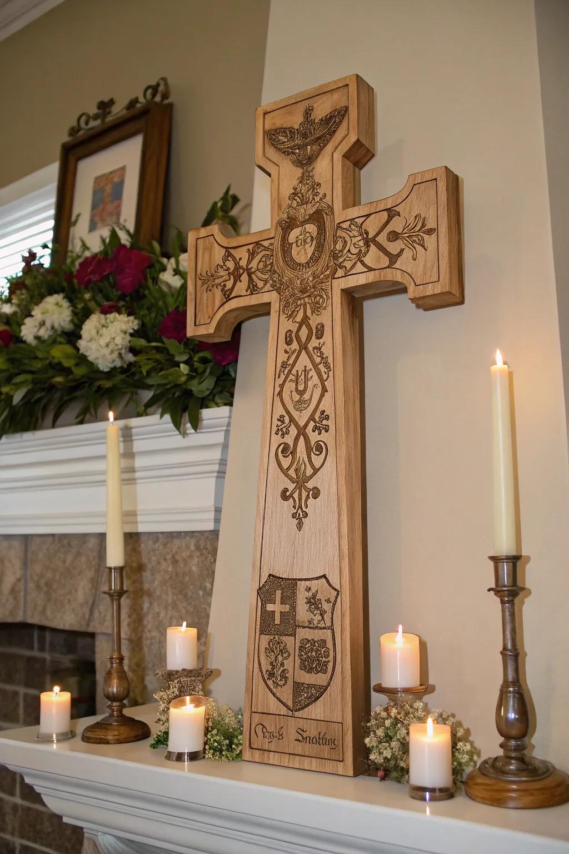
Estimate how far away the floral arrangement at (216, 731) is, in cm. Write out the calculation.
Edges: (156, 722), (243, 733)
Real size ≈ 13.1 cm
Size in the image = sqrt((243 - 156)^2 + (733 - 722)^2) = 88 px
Focal length ≈ 780 px
Depth = focal length * real size / size in the image = 780 * 13.1 / 88 = 116.1 cm
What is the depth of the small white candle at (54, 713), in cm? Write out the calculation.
Edges: (56, 686), (54, 740)
Real size ≈ 9.2 cm
Size in the image = sqrt((56 - 54)^2 + (740 - 686)^2) = 54 px
Depth = focal length * real size / size in the image = 780 * 9.2 / 54 = 132.9 cm
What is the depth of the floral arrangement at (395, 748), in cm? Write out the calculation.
Edges: (366, 751), (479, 751)
Real size ≈ 14.7 cm
Size in the image = 479 - 366 = 113 px
Depth = focal length * real size / size in the image = 780 * 14.7 / 113 = 101.5 cm
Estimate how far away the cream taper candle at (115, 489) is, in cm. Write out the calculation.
Edges: (111, 411), (115, 568)
Real size ≈ 27.3 cm
Size in the image = sqrt((115 - 111)^2 + (568 - 411)^2) = 157 px
Depth = focal length * real size / size in the image = 780 * 27.3 / 157 = 135.6 cm
